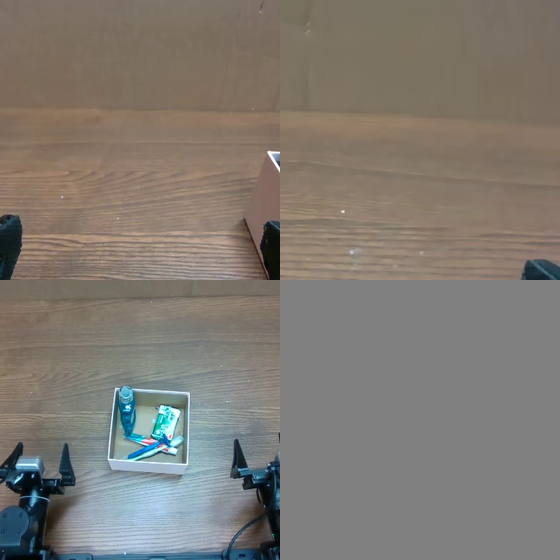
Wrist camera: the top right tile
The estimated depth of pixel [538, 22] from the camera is 23.2 in.
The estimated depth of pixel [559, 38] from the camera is 23.7 in.
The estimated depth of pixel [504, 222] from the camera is 17.2 in.
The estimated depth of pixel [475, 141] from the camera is 22.9 in.
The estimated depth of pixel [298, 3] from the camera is 21.5 in.
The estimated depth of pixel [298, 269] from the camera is 13.4 in.
